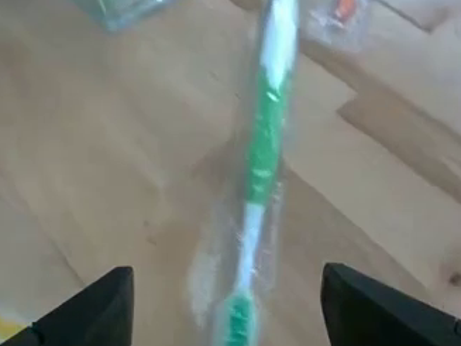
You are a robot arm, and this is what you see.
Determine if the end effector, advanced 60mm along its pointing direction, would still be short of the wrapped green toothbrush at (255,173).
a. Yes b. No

a

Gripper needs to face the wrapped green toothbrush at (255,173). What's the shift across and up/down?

Right 13mm and up 8mm.

